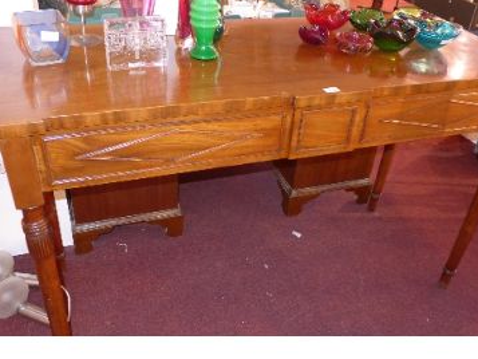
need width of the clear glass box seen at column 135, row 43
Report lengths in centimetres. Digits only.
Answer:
16.3
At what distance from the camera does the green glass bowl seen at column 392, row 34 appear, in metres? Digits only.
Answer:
2.069
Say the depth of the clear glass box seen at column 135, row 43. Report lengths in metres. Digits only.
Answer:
1.901
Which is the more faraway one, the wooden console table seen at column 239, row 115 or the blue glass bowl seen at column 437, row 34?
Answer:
blue glass bowl
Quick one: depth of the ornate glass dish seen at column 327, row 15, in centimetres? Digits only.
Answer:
216.3
